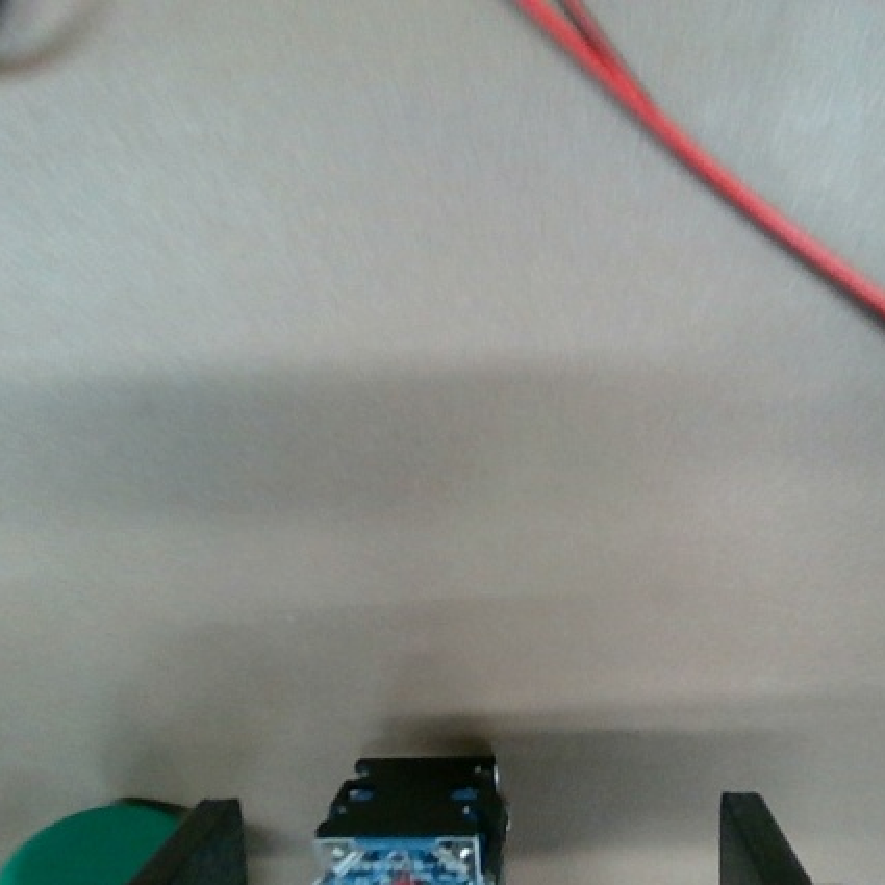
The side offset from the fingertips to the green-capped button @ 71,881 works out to 0.088 metres to the left.
